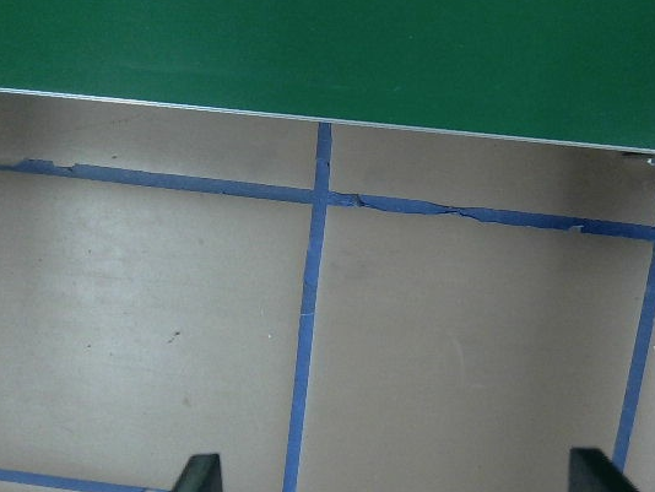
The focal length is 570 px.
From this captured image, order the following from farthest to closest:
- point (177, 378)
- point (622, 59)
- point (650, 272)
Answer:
point (177, 378), point (650, 272), point (622, 59)

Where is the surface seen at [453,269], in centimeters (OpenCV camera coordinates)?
(8.8, 1.6, 39.8)

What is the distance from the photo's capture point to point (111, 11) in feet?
1.072

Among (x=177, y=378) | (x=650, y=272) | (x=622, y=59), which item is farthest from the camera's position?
(x=177, y=378)

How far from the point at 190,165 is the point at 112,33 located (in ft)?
0.334

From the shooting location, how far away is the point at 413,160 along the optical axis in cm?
39.0

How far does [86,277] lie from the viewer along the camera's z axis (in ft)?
1.378

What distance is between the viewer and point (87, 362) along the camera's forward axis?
1.404 ft

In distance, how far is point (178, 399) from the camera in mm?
426

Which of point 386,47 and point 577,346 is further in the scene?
point 577,346

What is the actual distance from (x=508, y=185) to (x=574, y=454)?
0.274 meters

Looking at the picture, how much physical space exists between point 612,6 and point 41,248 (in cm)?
40.1

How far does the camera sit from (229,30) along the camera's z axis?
32.3 centimetres

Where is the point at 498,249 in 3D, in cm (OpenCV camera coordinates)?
(11.9, 0.3, 39.3)

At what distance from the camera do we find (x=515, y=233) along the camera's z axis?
0.391 metres

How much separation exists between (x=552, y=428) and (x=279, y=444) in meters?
0.201

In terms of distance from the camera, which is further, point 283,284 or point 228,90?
point 283,284

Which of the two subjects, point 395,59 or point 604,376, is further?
point 604,376

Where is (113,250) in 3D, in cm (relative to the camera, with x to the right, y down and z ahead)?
(-15.3, 0.4, 41.6)

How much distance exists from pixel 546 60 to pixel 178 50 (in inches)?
8.04

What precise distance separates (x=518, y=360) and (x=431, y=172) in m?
0.148

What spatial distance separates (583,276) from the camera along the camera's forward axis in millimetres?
391

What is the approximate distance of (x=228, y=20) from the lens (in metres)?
0.322
